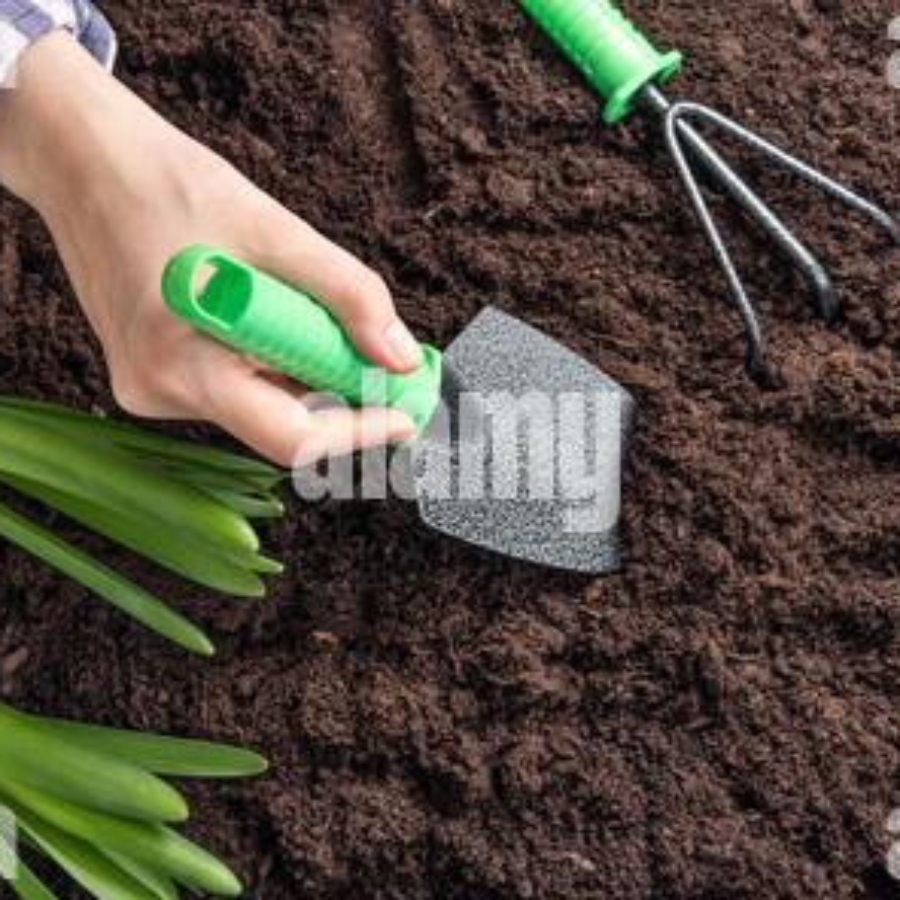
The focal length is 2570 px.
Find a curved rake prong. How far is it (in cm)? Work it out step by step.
Position in the image: (716, 241)
Edges: (670, 110), (764, 372)
Apparent size = √((764 - 670)² + (372 - 110)²) = 278 px
Physical size ≈ 12.3 cm
Distance from the camera = focal length × physical size / apparent size = 2570 × 12.3 / 278 = 113.7 cm
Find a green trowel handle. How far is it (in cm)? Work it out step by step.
Position in the image: (290, 332)
Edges: (168, 269), (436, 405)
Apparent size = √((436 - 168)² + (405 - 269)²) = 301 px
Physical size ≈ 11.0 cm
Distance from the camera = focal length × physical size / apparent size = 2570 × 11.0 / 301 = 93.9 cm
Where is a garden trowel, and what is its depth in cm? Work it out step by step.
Position in the image: (460, 402)
Edges: (174, 263), (618, 506)
Apparent size = √((618 - 174)² + (506 - 263)²) = 506 px
Physical size ≈ 22.1 cm
Distance from the camera = focal length × physical size / apparent size = 2570 × 22.1 / 506 = 112.2 cm
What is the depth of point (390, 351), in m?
0.993
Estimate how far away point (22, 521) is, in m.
1.120
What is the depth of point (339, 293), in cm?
97.9
